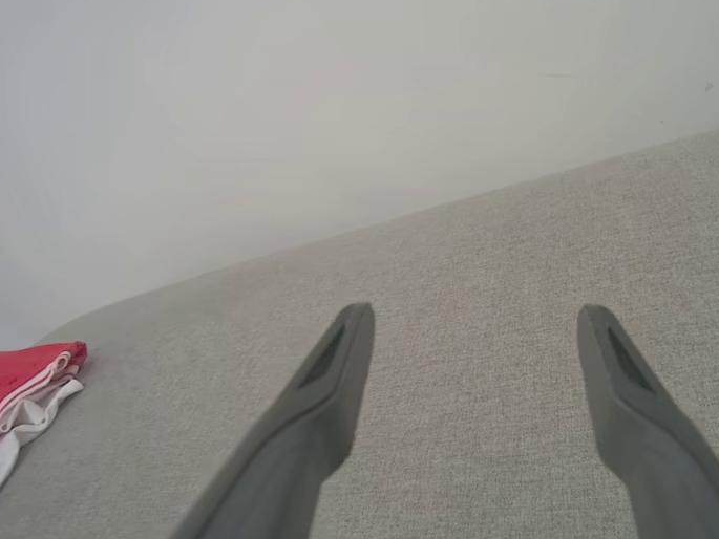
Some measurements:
[request] Which is the closer of the two, point (140, 274) or point (707, 515)?
A) point (140, 274)
B) point (707, 515)
[reply] B
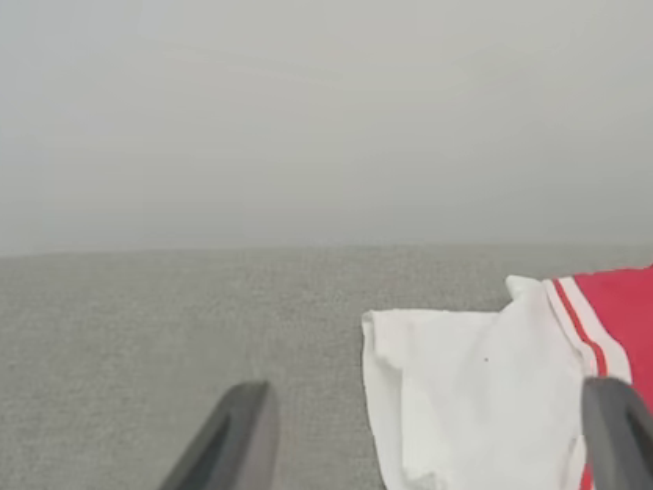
[request] Which is the closer of the two, point (168, 105) or point (544, 454)?
A) point (168, 105)
B) point (544, 454)
[reply] B
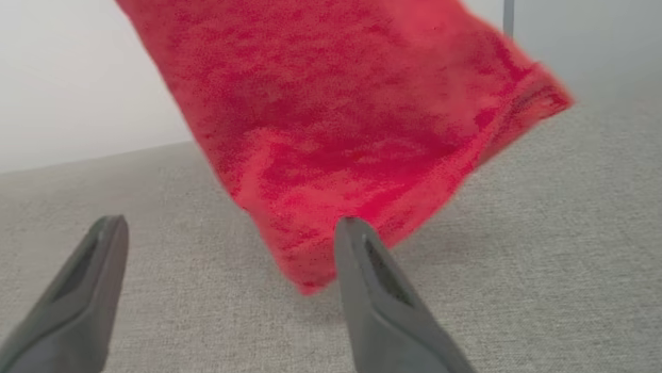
[request] Which is the closer of the two, point (534, 313) or point (32, 184)?
A) point (534, 313)
B) point (32, 184)
[reply] A
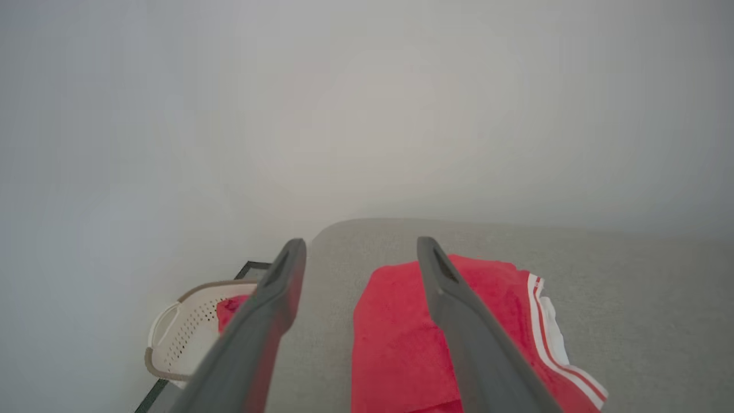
[request] Which is the closer of the two, point (633, 211) or point (310, 219)?
A) point (310, 219)
B) point (633, 211)
[reply] B
